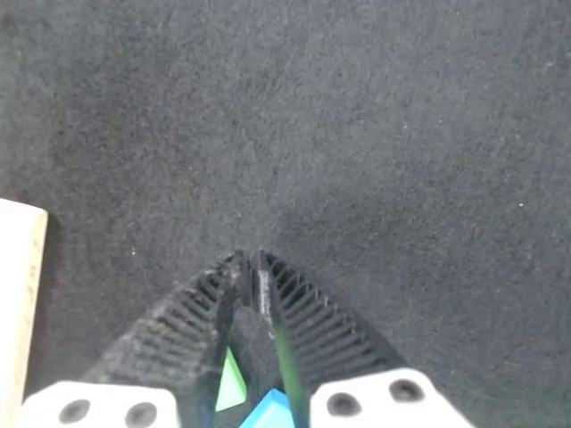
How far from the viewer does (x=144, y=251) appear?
5.54 inches

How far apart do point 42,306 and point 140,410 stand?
9.2 cm

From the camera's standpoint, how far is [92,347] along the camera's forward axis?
14.7cm

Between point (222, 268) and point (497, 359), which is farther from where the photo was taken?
point (497, 359)

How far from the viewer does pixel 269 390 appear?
0.15 metres

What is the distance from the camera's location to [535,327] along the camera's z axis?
15.1 centimetres

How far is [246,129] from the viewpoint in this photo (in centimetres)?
13.4

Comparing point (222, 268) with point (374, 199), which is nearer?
point (222, 268)

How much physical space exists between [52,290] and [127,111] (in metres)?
0.07

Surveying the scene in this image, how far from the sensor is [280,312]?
0.10 m

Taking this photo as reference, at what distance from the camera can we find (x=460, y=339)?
0.495 ft

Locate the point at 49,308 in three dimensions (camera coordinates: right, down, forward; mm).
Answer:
(-81, 36, 144)

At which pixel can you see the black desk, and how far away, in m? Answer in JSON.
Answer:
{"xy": [357, 107], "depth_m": 0.134}

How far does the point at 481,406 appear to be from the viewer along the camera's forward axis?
0.16 metres

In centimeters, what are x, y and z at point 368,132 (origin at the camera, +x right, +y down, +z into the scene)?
(2.9, -2.5, 13.5)

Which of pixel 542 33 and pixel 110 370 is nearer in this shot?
pixel 110 370

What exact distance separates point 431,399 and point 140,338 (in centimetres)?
6.0

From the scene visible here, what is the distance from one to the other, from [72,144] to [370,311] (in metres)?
0.12
